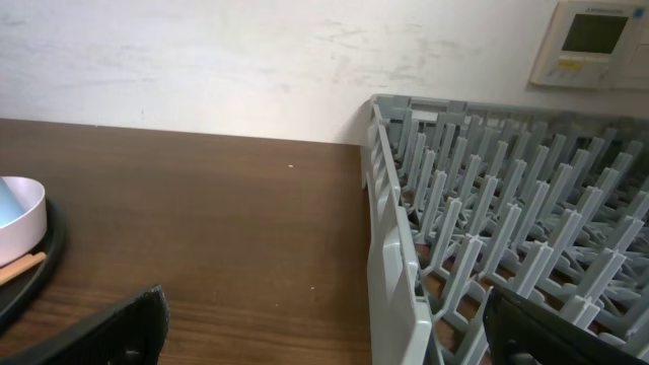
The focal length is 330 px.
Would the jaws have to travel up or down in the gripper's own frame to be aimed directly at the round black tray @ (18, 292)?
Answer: down
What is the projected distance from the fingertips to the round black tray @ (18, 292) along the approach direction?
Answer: 14.5 cm
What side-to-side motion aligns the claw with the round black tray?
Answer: 26.6 cm to the left
